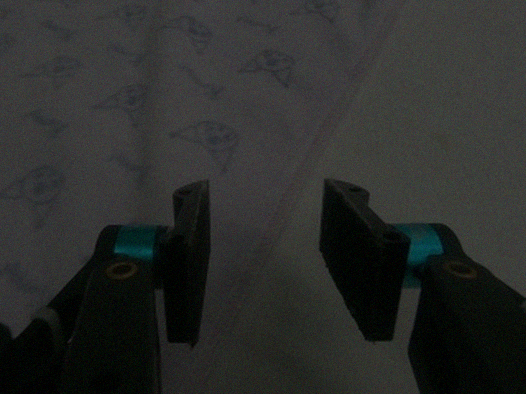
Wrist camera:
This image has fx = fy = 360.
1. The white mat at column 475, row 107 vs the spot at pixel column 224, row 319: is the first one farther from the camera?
yes
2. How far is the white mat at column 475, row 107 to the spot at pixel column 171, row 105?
about 13.9 centimetres
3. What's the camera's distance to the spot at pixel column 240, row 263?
about 12.3 centimetres
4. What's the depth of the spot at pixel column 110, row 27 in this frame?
about 20.2 centimetres
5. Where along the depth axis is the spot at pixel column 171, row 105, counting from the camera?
about 16.6 centimetres
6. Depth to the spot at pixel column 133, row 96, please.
about 16.9 centimetres
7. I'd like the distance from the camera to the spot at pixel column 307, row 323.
about 11.3 centimetres
